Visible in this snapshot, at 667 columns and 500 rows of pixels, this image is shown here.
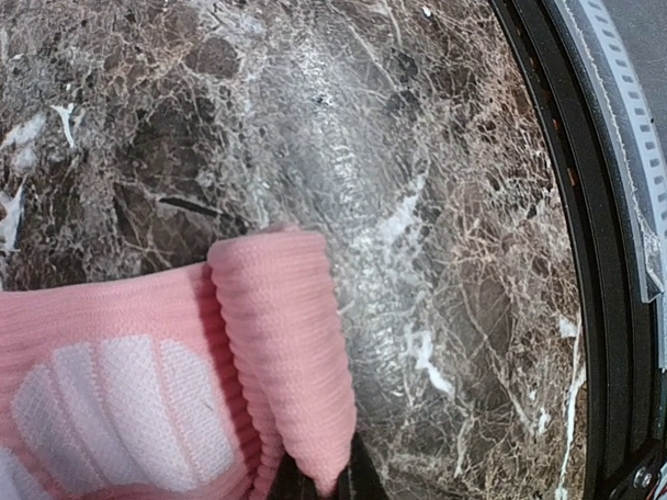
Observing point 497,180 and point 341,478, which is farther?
point 497,180

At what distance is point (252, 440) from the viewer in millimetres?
91

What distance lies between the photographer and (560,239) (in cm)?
14.0

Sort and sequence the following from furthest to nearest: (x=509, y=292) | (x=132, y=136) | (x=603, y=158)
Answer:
(x=603, y=158) > (x=509, y=292) > (x=132, y=136)

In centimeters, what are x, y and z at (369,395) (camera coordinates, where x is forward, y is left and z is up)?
(11.2, -1.1, -4.5)

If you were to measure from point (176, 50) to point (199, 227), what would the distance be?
0.193 ft

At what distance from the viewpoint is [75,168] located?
0.299 feet

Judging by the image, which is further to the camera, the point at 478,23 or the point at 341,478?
the point at 478,23

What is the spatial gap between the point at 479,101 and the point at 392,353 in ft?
0.330

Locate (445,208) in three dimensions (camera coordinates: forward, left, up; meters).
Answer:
(0.124, -0.038, 0.014)

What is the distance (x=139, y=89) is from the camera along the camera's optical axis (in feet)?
0.321

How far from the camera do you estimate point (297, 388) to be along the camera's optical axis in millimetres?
74

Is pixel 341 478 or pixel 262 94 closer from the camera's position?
pixel 341 478

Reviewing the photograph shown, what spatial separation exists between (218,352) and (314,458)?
37mm

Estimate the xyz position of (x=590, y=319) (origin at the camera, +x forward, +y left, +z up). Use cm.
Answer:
(14.5, -11.9, -3.2)

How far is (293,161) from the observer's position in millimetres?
110

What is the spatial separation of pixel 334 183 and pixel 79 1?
0.115m

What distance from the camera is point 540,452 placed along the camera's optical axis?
13.2cm

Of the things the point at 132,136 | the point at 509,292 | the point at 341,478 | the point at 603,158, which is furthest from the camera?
the point at 603,158

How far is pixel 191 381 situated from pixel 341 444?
41 mm

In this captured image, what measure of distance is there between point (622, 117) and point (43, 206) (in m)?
0.269

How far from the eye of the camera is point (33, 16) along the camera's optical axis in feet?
0.283

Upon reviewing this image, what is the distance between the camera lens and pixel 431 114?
0.126m
